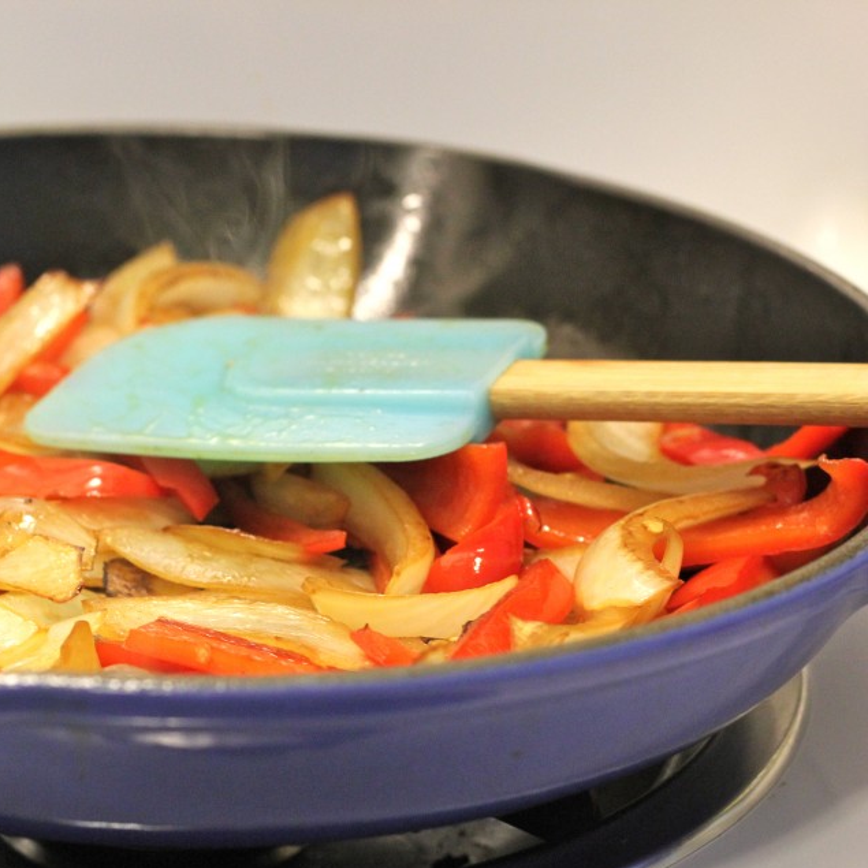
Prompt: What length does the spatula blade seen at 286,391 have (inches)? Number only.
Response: 4.4

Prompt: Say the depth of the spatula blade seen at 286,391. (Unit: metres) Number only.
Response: 0.485

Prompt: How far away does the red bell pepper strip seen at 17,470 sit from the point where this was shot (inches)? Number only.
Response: 19.2

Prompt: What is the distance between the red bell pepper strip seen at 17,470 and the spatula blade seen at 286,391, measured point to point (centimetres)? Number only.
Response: 6.1

